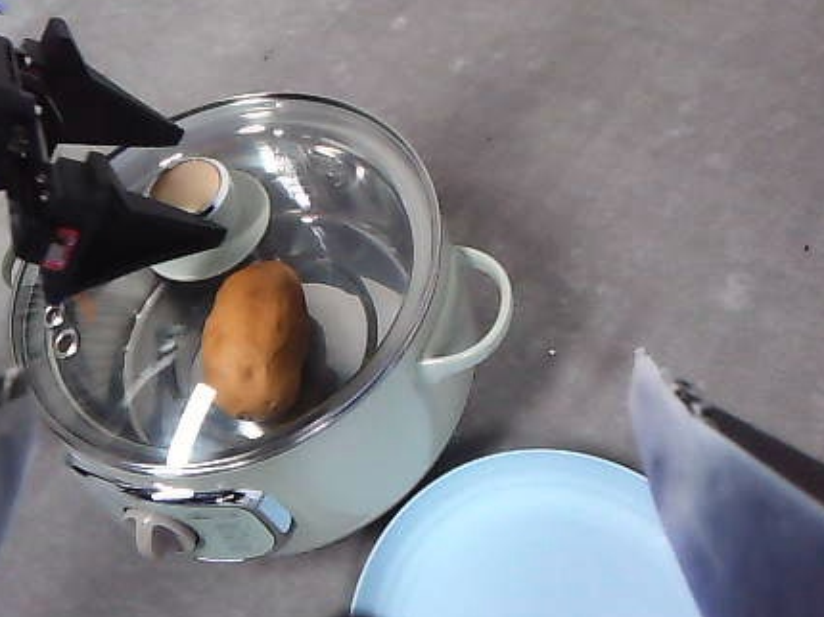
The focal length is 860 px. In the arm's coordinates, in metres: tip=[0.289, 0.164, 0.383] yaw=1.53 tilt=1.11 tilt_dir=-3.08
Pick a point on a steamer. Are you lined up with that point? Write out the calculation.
Steamer: at (365, 441)
Going straight down, the gripper lands: below the picture
Error right in the picture ≈ -0.036 m
Error up in the picture ≈ 0.131 m
Picture right, in the arm's axes = (cos(yaw), sin(yaw)) = (cos(1.53), sin(1.53)) = (0.041, 0.999)
Picture up, in the arm's axes = (-sin(yaw), cos(yaw)) = (-0.999, 0.041)
Move = error right × picture right + error up × picture up = -0.036 × (0.041, 0.999) + 0.131 × (-0.999, 0.041) = (-0.132, -0.031) m
Goal = tip + move = (0.289, 0.164) + (-0.132, -0.031) = (0.157, 0.133) m
Length of the move = √((-0.132)² + (-0.031)²) = 0.136 m
Lined up (within 0.02 m)? 0.136 ≥ 0.02, so no
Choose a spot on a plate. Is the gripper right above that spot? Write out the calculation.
Plate: at (535, 577)
Going straight down, the gripper lands: below the picture
Error right in the picture ≈ 0.038 m
Error up in the picture ≈ 0.096 m
Picture right, in the arm's axes = (cos(yaw), sin(yaw)) = (cos(1.53), sin(1.53)) = (0.041, 0.999)
Picture up, in the arm's axes = (-sin(yaw), cos(yaw)) = (-0.999, 0.041)
Move = error right × picture right + error up × picture up = 0.038 × (0.041, 0.999) + 0.096 × (-0.999, 0.041) = (-0.094, 0.042) m
Goal = tip + move = (0.289, 0.164) + (-0.094, 0.042) = (0.195, 0.206) m
Length of the move = √((-0.094)² + 0.042²) = 0.103 m
Lined up (within 0.02 m)? 0.103 ≥ 0.02, so no
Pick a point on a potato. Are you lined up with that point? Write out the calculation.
Potato: at (257, 334)
Going straight down, the gripper lands: below the picture
Error right in the picture ≈ -0.093 m
Error up in the picture ≈ 0.196 m
Picture right, in the arm's axes = (cos(yaw), sin(yaw)) = (cos(1.53), sin(1.53)) = (0.041, 0.999)
Picture up, in the arm's axes = (-sin(yaw), cos(yaw)) = (-0.999, 0.041)
Move = error right × picture right + error up × picture up = -0.093 × (0.041, 0.999) + 0.196 × (-0.999, 0.041) = (-0.200, -0.085) m
Goal = tip + move = (0.289, 0.164) + (-0.200, -0.085) = (0.089, 0.079) m
Length of the move = √((-0.200)² + (-0.085)²) = 0.217 m
Lined up (within 0.02 m)? 0.217 ≥ 0.02, so no
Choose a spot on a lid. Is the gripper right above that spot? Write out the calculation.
Lid: at (345, 200)
Going straight down, the gripper lands: below the picture
Error right in the picture ≈ -0.046 m
Error up in the picture ≈ 0.294 m
Picture right, in the arm's axes = (cos(yaw), sin(yaw)) = (cos(1.53), sin(1.53)) = (0.041, 0.999)
Picture up, in the arm's axes = (-sin(yaw), cos(yaw)) = (-0.999, 0.041)
Move = error right × picture right + error up × picture up = -0.046 × (0.041, 0.999) + 0.294 × (-0.999, 0.041) = (-0.296, -0.034) m
Goal = tip + move = (0.289, 0.164) + (-0.296, -0.034) = (-0.007, 0.130) m
Length of the move = √((-0.296)² + (-0.034)²) = 0.298 m
Lined up (within 0.02 m)? 0.298 ≥ 0.02, so no
